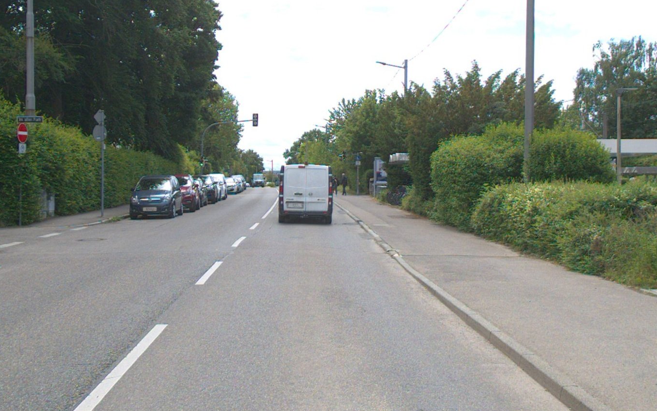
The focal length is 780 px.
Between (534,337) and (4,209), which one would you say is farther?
(4,209)

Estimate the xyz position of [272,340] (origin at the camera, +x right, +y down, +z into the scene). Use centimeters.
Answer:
(-54, 123, 753)

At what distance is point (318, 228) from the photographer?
80.8 ft

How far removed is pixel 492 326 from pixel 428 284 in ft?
11.8

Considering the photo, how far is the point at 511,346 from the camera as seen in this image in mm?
7062

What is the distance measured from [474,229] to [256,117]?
44546 millimetres

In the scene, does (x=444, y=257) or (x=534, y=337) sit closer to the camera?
(x=534, y=337)

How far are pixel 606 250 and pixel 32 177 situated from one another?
722 inches

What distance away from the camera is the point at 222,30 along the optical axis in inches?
2209

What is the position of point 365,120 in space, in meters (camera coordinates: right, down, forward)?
(3.31, -7.20, 68.75)

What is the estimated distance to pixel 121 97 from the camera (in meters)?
43.7

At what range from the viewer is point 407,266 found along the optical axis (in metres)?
13.8

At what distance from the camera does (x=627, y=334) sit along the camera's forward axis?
7.64 m

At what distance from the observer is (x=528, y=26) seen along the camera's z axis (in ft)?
74.1

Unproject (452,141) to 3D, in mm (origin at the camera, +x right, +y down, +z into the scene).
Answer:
(4533, -2237, 28413)

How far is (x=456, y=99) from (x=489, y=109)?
4.47 feet

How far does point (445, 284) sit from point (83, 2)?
33.6m

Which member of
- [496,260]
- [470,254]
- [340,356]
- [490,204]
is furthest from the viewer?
[490,204]

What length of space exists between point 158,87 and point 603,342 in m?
39.5

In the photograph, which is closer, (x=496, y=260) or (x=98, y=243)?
(x=496, y=260)

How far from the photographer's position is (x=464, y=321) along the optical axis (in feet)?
28.4

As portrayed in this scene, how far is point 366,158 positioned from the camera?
6803 centimetres

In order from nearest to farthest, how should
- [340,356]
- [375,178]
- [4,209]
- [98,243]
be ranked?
[340,356] → [98,243] → [4,209] → [375,178]
